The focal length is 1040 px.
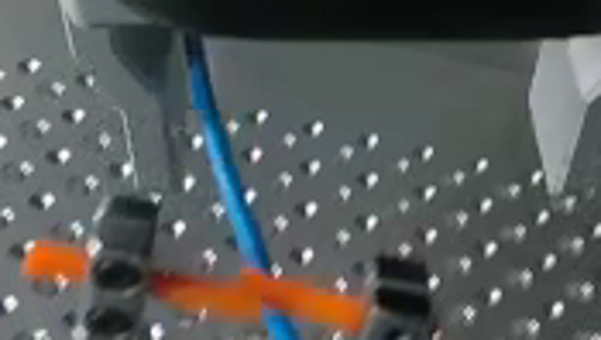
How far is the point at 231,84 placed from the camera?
37.0cm

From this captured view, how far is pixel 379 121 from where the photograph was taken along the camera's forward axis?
37.3cm

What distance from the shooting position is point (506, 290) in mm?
328

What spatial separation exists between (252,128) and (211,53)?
0.137 ft

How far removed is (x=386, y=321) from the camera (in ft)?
0.310

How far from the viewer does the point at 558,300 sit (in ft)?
1.082

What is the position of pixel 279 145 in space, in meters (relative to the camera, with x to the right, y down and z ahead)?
(-0.007, -0.008, 0.352)

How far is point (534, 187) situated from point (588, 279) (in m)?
0.041

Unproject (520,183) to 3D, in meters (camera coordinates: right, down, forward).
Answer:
(0.076, 0.005, 0.365)

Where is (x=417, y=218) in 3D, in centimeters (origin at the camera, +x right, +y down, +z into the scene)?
(3.8, 1.6, 34.1)

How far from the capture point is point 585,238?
1.158 feet

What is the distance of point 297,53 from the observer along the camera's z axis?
39.1 cm

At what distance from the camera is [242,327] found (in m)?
0.294

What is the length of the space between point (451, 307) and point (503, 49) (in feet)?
0.469

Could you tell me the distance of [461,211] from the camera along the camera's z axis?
1.144 feet
